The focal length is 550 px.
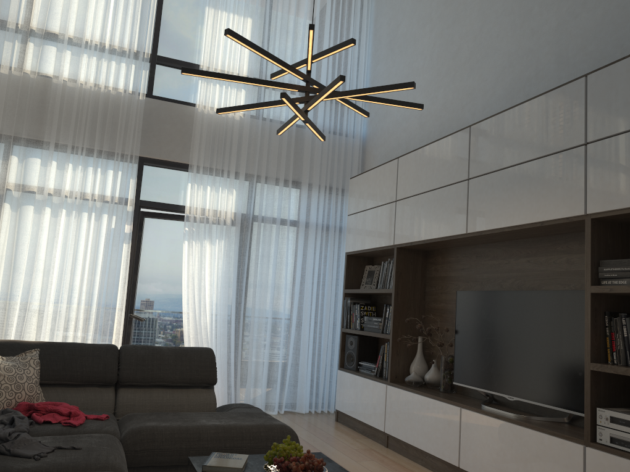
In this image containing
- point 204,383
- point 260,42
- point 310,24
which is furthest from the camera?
point 260,42

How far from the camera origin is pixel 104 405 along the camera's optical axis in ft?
11.1

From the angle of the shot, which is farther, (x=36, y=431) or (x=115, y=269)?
(x=115, y=269)

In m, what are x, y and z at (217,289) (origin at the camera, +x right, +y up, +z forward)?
(-0.96, -0.53, 5.41)

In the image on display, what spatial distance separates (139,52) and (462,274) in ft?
12.2

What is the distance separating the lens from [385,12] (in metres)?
6.23

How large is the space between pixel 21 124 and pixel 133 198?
1185 mm

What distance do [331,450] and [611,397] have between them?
2.22 m

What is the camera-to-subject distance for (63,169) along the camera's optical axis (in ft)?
16.5

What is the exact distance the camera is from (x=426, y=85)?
521 centimetres

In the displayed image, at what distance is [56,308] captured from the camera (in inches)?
194

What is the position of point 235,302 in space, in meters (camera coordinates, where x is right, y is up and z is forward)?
(-0.80, -0.67, 5.48)

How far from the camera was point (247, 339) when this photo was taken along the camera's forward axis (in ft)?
18.4

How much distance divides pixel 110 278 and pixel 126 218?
1.91 feet

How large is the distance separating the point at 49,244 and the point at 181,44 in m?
2.52

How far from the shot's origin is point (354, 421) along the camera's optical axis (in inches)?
201

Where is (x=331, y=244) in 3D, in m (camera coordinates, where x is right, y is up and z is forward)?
(0.18, -0.09, 5.97)

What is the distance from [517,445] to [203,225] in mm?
3456

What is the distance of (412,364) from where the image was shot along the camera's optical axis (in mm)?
4578

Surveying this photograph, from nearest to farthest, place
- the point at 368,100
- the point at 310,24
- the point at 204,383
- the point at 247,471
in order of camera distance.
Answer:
the point at 310,24, the point at 247,471, the point at 368,100, the point at 204,383

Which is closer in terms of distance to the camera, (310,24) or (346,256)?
(310,24)

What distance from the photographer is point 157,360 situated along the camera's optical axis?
367cm

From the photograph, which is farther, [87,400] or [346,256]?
[346,256]
